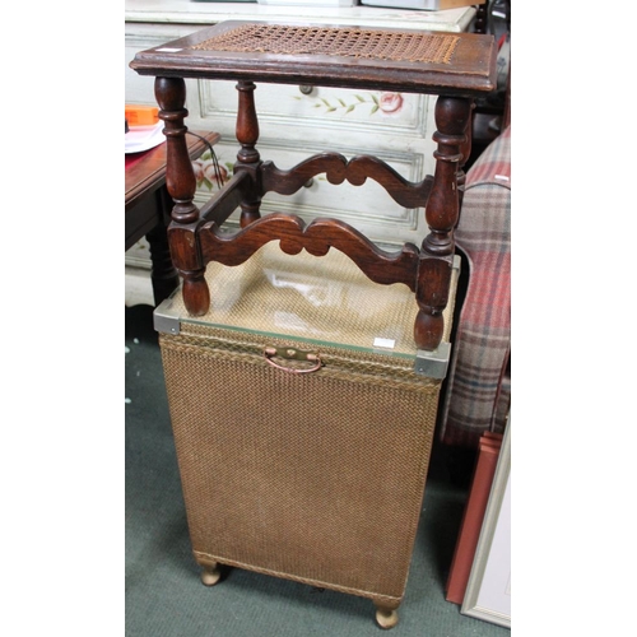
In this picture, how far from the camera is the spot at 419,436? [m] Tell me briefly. 1.35 meters from the camera.
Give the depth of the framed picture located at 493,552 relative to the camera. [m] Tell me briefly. 1.51 meters, roughly.
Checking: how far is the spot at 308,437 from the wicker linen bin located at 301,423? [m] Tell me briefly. 0.03 meters
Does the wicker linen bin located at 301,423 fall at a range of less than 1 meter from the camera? no
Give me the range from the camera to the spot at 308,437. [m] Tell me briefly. Around 1.40 meters.
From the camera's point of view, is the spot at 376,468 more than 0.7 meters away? yes
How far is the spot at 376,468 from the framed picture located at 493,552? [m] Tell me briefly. 0.27 meters or so.
